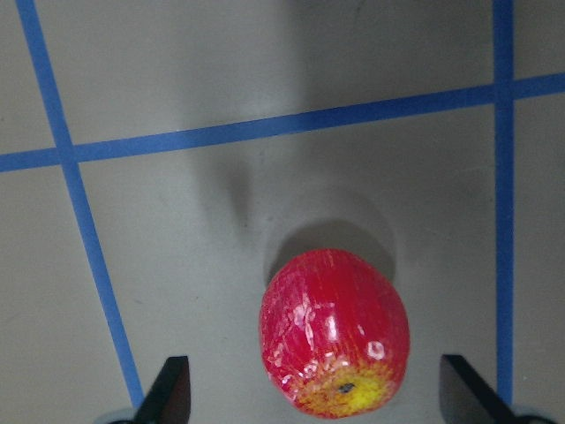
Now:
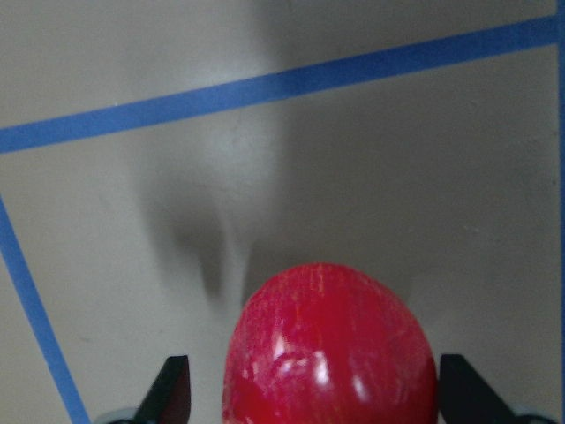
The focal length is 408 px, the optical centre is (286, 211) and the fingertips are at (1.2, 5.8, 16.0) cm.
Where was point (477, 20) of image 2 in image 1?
[438, 85]
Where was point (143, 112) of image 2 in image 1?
[197, 137]
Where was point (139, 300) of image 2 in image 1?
[182, 273]
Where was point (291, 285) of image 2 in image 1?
[310, 263]
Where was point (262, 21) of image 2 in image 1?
[287, 79]
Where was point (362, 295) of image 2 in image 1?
[359, 268]
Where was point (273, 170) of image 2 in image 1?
[290, 182]
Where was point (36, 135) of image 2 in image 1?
[116, 149]
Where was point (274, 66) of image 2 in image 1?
[294, 110]
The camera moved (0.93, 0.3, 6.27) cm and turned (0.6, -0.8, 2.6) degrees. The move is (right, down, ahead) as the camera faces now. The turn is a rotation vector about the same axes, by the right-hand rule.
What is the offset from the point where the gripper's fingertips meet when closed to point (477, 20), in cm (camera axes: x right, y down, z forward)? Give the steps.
Match in image 1: (438, 85)
Lens distortion: small
Without the rotation = (438, 85) rotated by (-0.6, 0.8, -2.6) degrees = (438, 82)
Disparity in y = 82 - 20 = 62 px
Pixels from centre = 82 - 211 = -129 px
Depth = (focal length × move down - pixels from centre × move ahead) / disparity = (408 × 0.3 - (-129) × 6.27) / 62 = (122.4 - (-808.83)) / 62 = 931.23 / 62 = 15.0 cm
Right of the camera = (x - centre x) × depth / focal length = (477 - 286) × 15.0 / 408 = 7.0 cm
Down from the camera = (y - centre y) × depth / focal length = (20 - 211) × 15.0 / 408 = -7.0 cm
Offset = (right, down, depth) - fingertips = (7.0, -7.0, 15.0) - (1.2, 5.8, 16.0) = (5.8, -12.8, -1.0) cm
Between the fingers? no
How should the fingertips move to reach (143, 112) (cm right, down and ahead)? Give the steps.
Match in image 1: (197, 137)
Lens distortion: small
Without the rotation = (197, 137) rotated by (-0.6, 0.8, -2.6) degrees = (200, 146)
Disparity in x = 200 - 143 = 57 px
Pixels from centre = 200 - 286 = -86 px
Depth = (focal length × move right - pixels from centre × move ahead) / disparity = (408 × 0.93 - (-86) × 6.27) / 57 = (379.44 - (-539.22)) / 57 = 918.66 / 57 = 16.1 cm
Right of the camera = (x - centre x) × depth / focal length = (143 - 286) × 16.1 / 408 = -5.6 cm
Down from the camera = (y - centre y) × depth / focal length = (112 - 211) × 16.1 / 408 = -3.9 cm
Offset = (right, down, depth) - fingertips = (-5.6, -3.9, 16.1) - (1.2, 5.8, 16.0) = (-6.8, -9.7, 0.1) cm
Between the fingers? no
